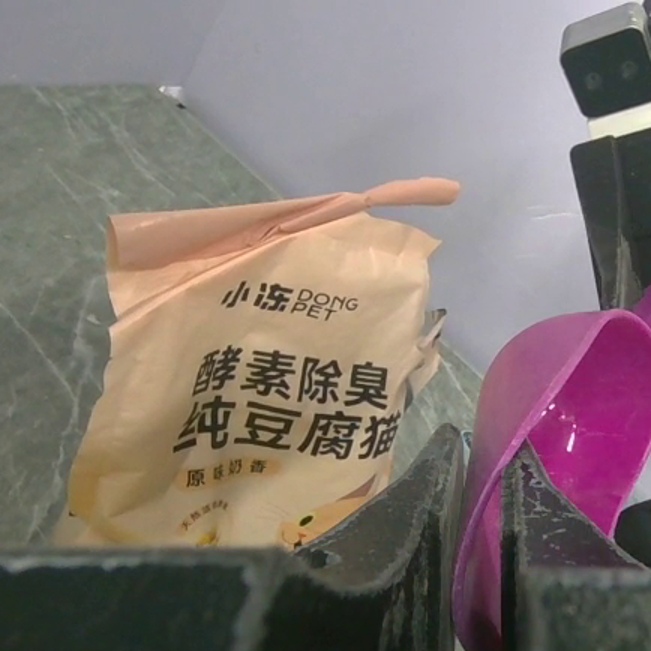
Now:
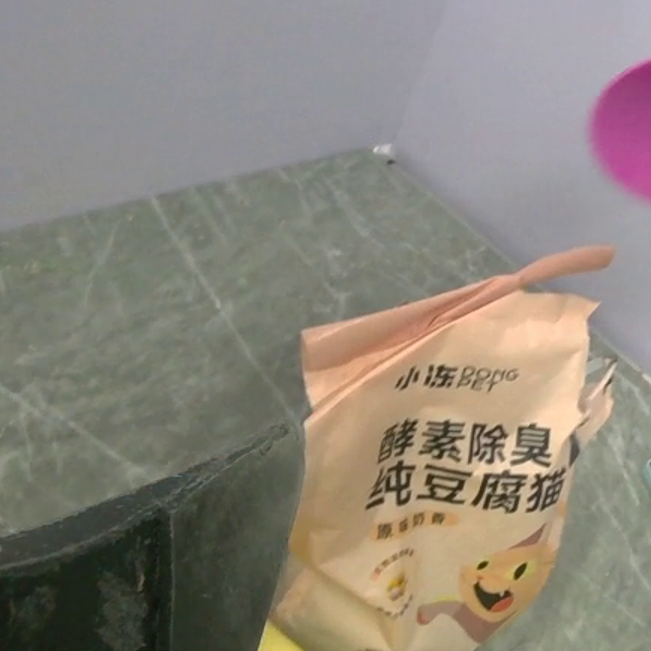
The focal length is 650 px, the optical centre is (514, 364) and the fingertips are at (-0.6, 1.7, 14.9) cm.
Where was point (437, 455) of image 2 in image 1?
[263, 390]
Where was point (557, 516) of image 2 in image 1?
[385, 470]
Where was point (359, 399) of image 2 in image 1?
[179, 309]
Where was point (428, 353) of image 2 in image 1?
[261, 267]
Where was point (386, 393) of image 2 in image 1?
[210, 308]
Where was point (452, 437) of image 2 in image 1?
[281, 370]
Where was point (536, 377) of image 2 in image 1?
[375, 310]
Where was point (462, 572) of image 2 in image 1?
[282, 529]
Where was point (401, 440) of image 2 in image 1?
[221, 370]
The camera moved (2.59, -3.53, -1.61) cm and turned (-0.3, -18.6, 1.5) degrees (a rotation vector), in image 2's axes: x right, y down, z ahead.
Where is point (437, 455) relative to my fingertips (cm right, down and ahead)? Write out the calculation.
Match in image 1: (263, 390)
Lens distortion: small
With the camera's turn undone = (263, 390) rotated by (0.3, 18.6, -1.5) degrees = (486, 388)
Parallax in y = 388 - 455 = -67 px
Pixels from centre = 388 - 364 = 24 px
Depth = (focal length * move down - pixels from centre * move ahead) / parallax = (650 * (-3.53) - 24 * (-1.61)) / (-67) = (-2294.5 - (-38.64)) / (-67) = -2255.86 / (-67) = 33.7 cm
Right of the camera = (x - centre x) * depth / focal length = (437 - 514) * 33.7 / 650 = -4.0 cm
Down from the camera = (y - centre y) * depth / focal length = (455 - 364) * 33.7 / 650 = 4.7 cm
From the fingertips = (right, down, depth) - fingertips = (-4.0, 4.7, 33.7) - (-0.6, 1.7, 14.9) = (-3.4, 3.0, 18.8) cm
Between the fingers? no
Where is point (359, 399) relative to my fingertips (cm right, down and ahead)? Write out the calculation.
Match in image 1: (179, 309)
Lens distortion: small
With the camera's turn undone = (179, 309) rotated by (0.3, 18.6, -1.5) degrees = (414, 317)
Parallax in y = 317 - 399 = -82 px
Pixels from centre = 317 - 364 = -47 px
Depth = (focal length * move down - pixels from centre * move ahead) / parallax = (650 * (-3.53) - (-47) * (-1.61)) / (-82) = (-2294.5 - 75.67) / (-82) = -2370.17 / (-82) = 28.9 cm
Right of the camera = (x - centre x) * depth / focal length = (359 - 514) * 28.9 / 650 = -6.9 cm
Down from the camera = (y - centre y) * depth / focal length = (399 - 364) * 28.9 / 650 = 1.6 cm
From the fingertips = (right, down, depth) - fingertips = (-6.9, 1.6, 28.9) - (-0.6, 1.7, 14.9) = (-6.3, -0.1, 14.0) cm
Between the fingers? no
